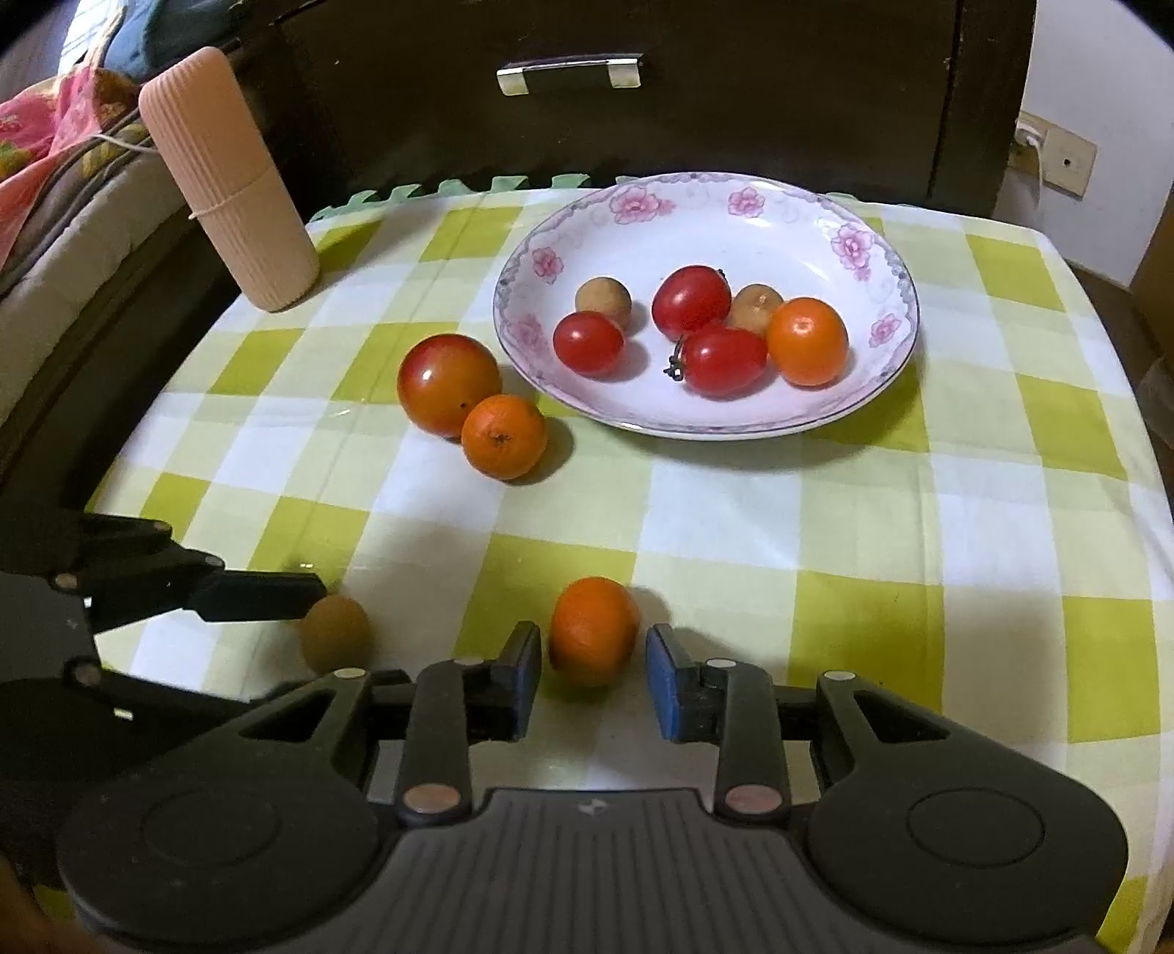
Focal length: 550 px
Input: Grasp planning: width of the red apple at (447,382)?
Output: Something like 4.2cm.
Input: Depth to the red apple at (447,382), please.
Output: The red apple at (447,382) sits about 20.4cm away.
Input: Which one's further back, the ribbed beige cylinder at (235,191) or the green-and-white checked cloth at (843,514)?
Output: The ribbed beige cylinder is further away.
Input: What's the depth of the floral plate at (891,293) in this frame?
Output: 19.9cm or so.
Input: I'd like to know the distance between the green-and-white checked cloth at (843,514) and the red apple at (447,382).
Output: I get 15.8cm.
